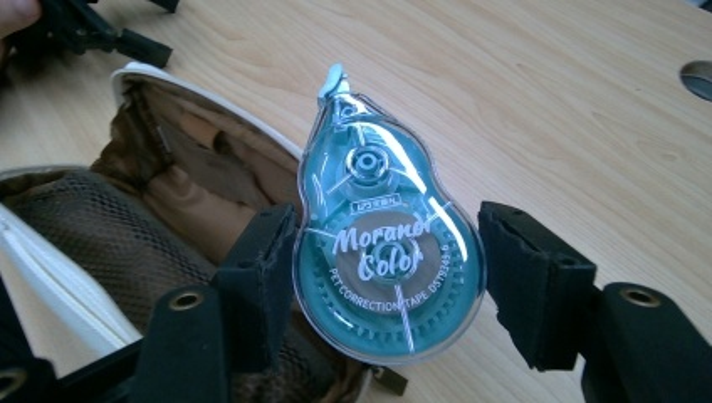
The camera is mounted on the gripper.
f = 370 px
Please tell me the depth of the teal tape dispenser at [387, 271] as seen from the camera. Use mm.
79
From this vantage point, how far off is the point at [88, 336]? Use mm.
147
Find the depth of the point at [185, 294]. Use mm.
67
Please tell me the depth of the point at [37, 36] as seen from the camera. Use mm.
330
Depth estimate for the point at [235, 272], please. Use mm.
67
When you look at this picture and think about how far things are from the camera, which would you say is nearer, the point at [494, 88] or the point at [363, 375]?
point at [363, 375]
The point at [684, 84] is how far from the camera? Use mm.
305
